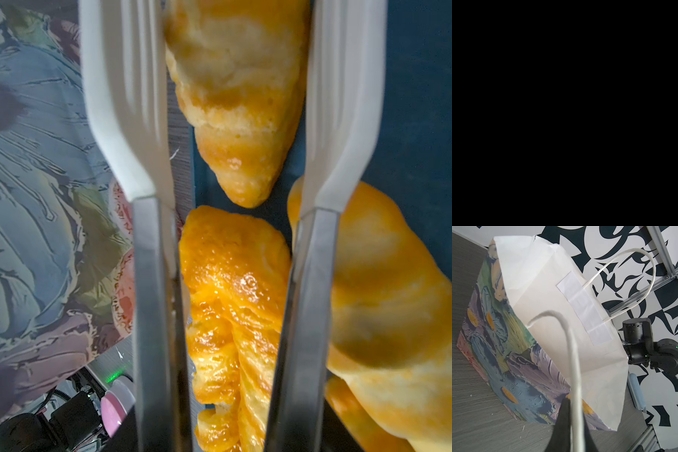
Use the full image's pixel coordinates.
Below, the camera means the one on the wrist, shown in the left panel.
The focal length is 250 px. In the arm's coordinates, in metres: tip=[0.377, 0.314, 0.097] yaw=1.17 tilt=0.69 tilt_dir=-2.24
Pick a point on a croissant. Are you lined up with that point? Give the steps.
Croissant: pixel (235, 97)
Going straight down, the gripper lands at: (277, 320)
Offset right in the picture ≈ -0.017 m
Offset up in the picture ≈ 0.092 m
Picture right, in the arm's axes = (cos(yaw), sin(yaw)) = (cos(1.17), sin(1.17)) = (0.390, 0.921)
Picture up, in the arm's axes = (-sin(yaw), cos(yaw)) = (-0.921, 0.390)
Move = offset right × picture right + offset up × picture up = -0.017 × (0.390, 0.921) + 0.092 × (-0.921, 0.390) = (-0.091, 0.020) m
New position = tip + move = (0.377, 0.314) + (-0.091, 0.020) = (0.286, 0.334) m
Distance to move = √((-0.091)² + 0.020²) = 0.093 m
Lined up (within 0.02 m)? 0.093 ≥ 0.02, so no
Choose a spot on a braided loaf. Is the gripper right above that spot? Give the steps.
Braided loaf: pixel (231, 305)
Going straight down, the gripper lands at: (277, 320)
Offset right in the picture ≈ -0.027 m
Offset up in the picture ≈ -0.001 m
Picture right, in the arm's axes = (cos(yaw), sin(yaw)) = (cos(1.17), sin(1.17)) = (0.390, 0.921)
Picture up, in the arm's axes = (-sin(yaw), cos(yaw)) = (-0.921, 0.390)
Move = offset right × picture right + offset up × picture up = -0.027 × (0.390, 0.921) + (-0.001) × (-0.921, 0.390) = (-0.010, -0.025) m
New position = tip + move = (0.377, 0.314) + (-0.010, -0.025) = (0.367, 0.289) m
Distance to move = √((-0.010)² + (-0.025)²) = 0.027 m
Lined up (within 0.02 m)? 0.027 ≥ 0.02, so no
